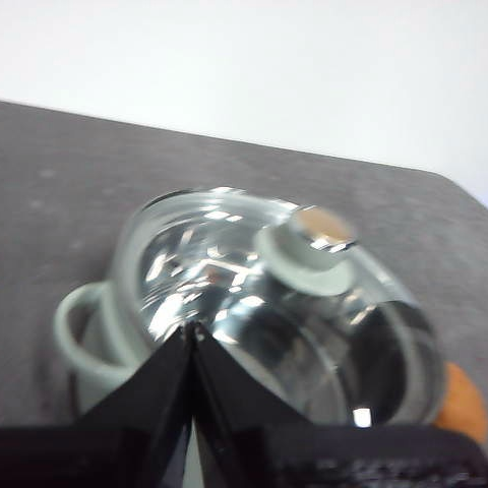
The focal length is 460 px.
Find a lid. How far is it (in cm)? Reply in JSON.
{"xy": [277, 275], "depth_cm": 29.1}
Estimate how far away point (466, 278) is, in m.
0.745
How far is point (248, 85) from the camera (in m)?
0.825
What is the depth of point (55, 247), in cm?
49.2
